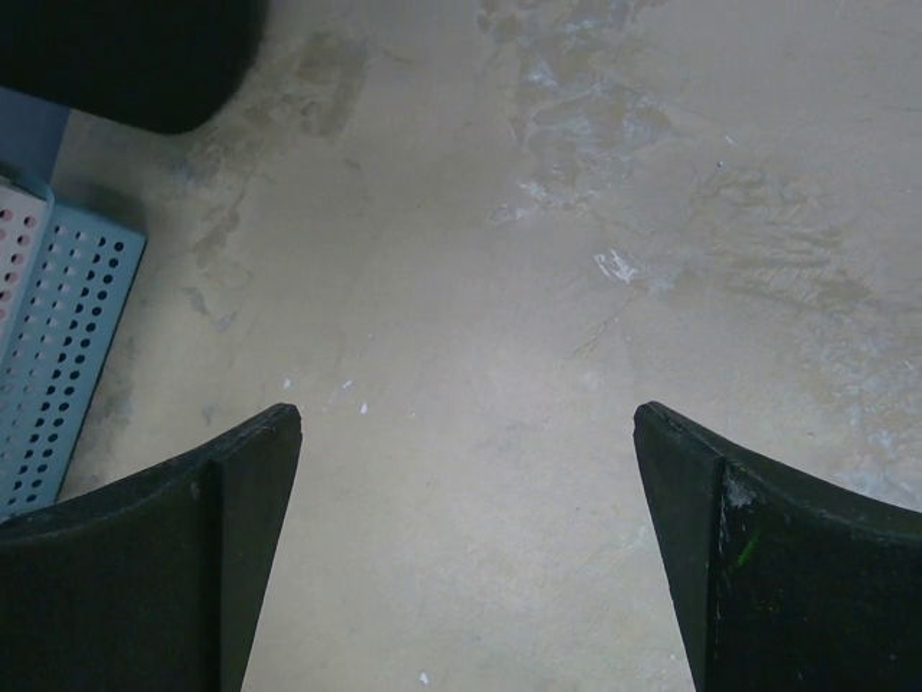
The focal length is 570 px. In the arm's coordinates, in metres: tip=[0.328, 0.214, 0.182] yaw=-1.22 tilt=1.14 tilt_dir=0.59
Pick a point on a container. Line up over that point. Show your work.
Container: at (130, 58)
Spot straight below the gripper: (617, 436)
Error right in the picture: about -0.323 m
Error up in the picture: about 0.281 m
Picture right, in the arm's axes = (cos(yaw), sin(yaw)) = (cos(-1.22), sin(-1.22)) = (0.344, -0.939)
Picture up, in the arm's axes = (-sin(yaw), cos(yaw)) = (0.939, 0.344)
Move = error right * picture right + error up * picture up = -0.323 * (0.344, -0.939) + 0.281 * (0.939, 0.344) = (0.153, 0.400) m
Target = tip + move = (0.328, 0.214) + (0.153, 0.400) = (0.481, 0.614) m
Distance to move = sqrt(0.153^2 + 0.400^2) = 0.428 m
Lined up already (within 0.02 m)? 0.428 >= 0.02, so no
